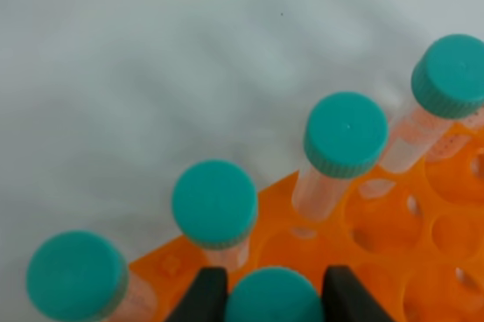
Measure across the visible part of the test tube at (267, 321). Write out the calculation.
Physical span ≈ 2.0 cm
Edges: (224, 321), (324, 321)
Span in pixels = 324 − 224 = 100 px
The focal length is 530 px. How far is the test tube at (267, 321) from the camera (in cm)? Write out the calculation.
Depth = focal length × physical span / span in pixels = 530 × 2.0 / 100 = 10.6 cm
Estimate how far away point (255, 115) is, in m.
0.243
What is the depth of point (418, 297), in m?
0.181
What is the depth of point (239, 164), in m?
0.235
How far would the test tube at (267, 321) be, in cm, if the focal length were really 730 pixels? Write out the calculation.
Depth = focal length × physical span / span in pixels = 730 × 2.0 / 100 = 14.6 cm
